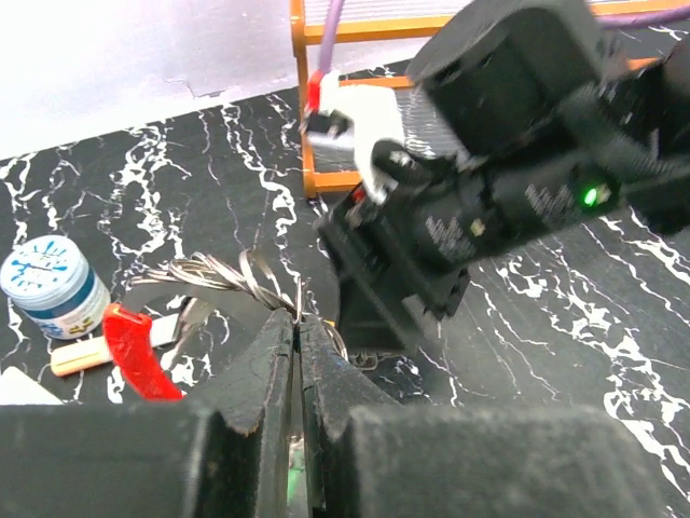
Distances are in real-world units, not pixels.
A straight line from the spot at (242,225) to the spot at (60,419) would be 453 mm long.
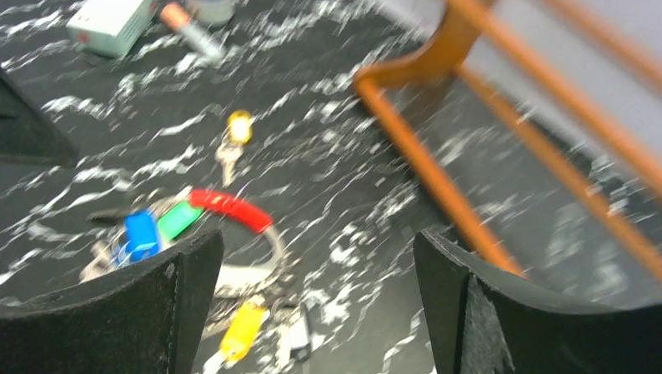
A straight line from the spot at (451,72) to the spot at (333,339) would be 410 mm long.
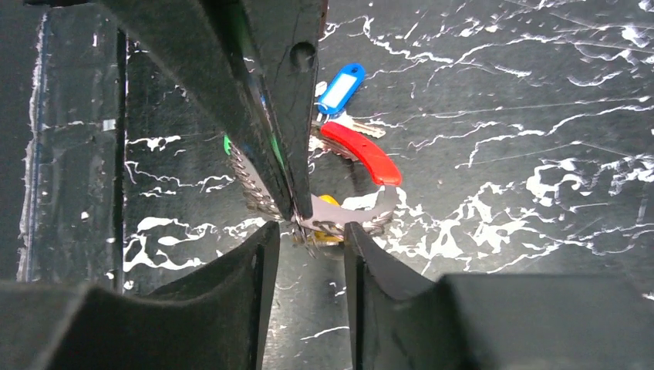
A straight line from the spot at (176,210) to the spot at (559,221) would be 287 mm long.
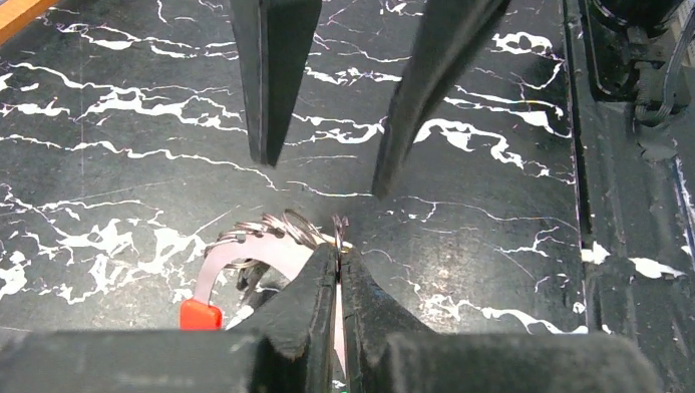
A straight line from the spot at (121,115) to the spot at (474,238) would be 243 mm long.
